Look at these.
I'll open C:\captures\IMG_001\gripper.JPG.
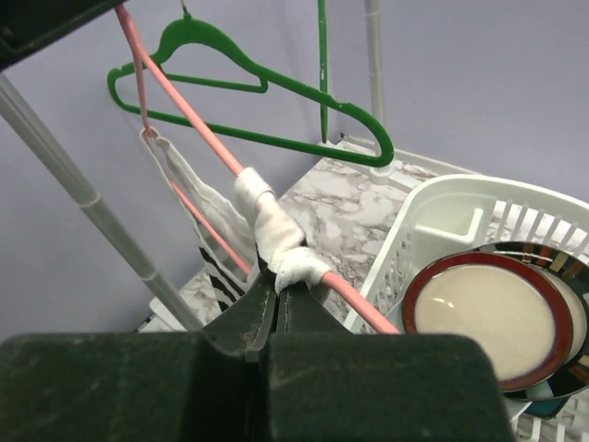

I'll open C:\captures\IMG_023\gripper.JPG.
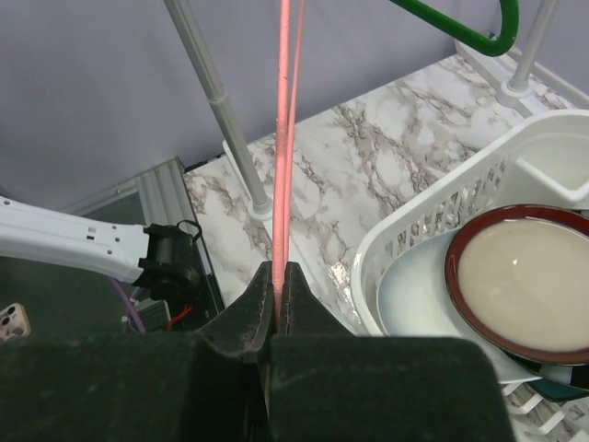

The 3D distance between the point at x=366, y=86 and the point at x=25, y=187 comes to 70 centimetres.
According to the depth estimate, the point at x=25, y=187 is 65 centimetres from the camera.
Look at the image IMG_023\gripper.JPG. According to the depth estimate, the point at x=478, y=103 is 69 centimetres from the camera.
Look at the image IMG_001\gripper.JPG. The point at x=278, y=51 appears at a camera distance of 72 centimetres.
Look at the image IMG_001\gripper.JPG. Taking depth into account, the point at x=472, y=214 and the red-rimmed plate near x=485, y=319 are 18 centimetres apart.
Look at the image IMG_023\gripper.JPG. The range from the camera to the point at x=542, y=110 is 64 centimetres.
